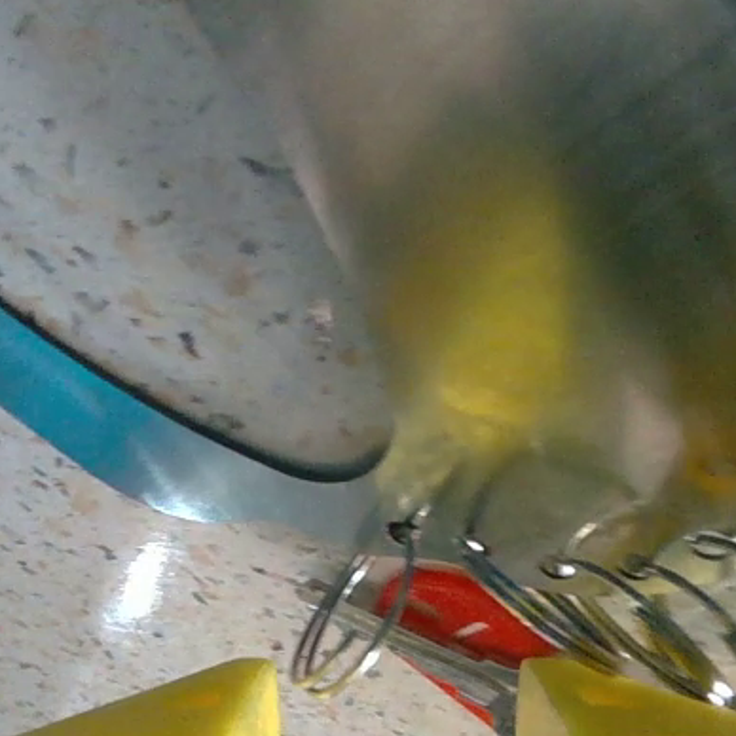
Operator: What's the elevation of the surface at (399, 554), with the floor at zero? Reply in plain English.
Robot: It's 0.000 m up.
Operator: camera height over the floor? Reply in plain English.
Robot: The camera is at 0.063 m.
